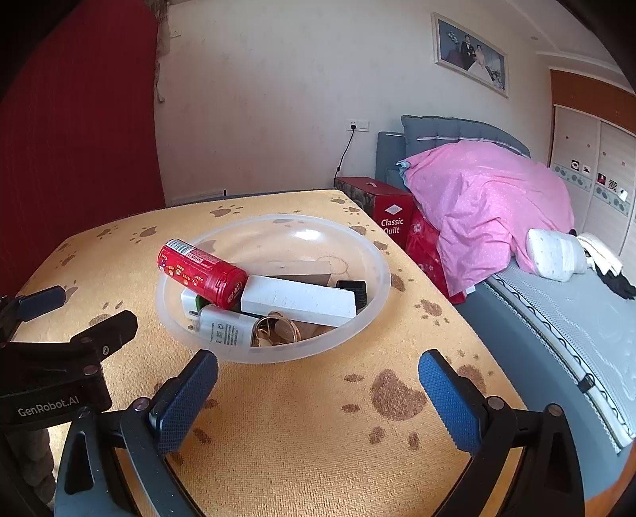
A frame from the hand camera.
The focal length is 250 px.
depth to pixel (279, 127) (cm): 137.3
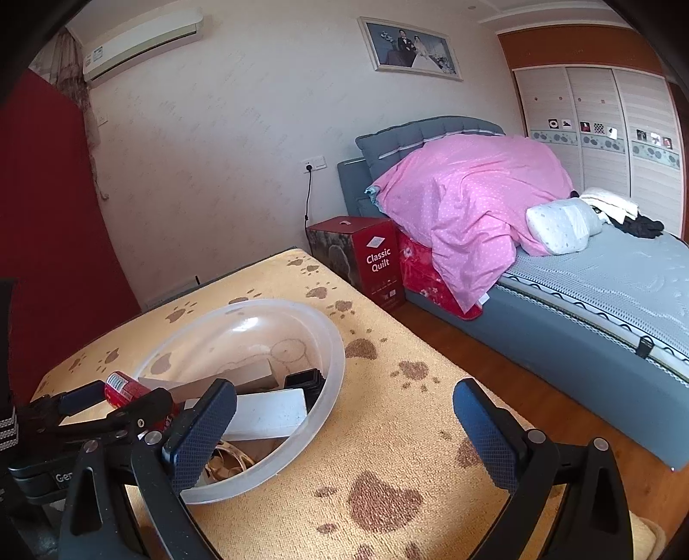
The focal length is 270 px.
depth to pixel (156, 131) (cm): 102.7
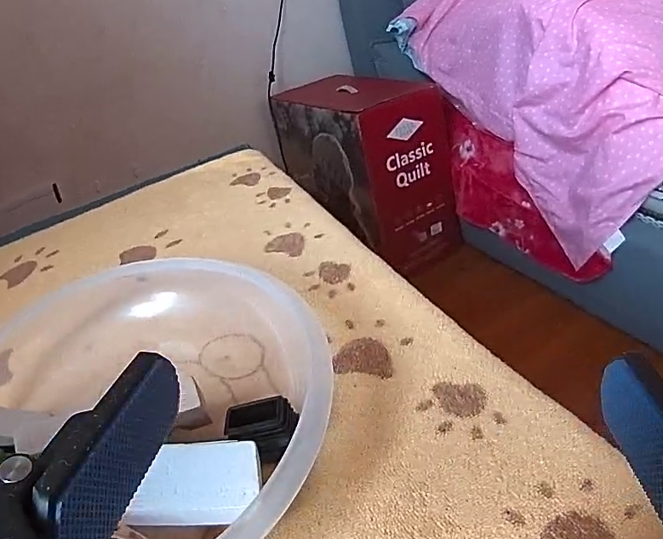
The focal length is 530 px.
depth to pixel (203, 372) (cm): 26.9
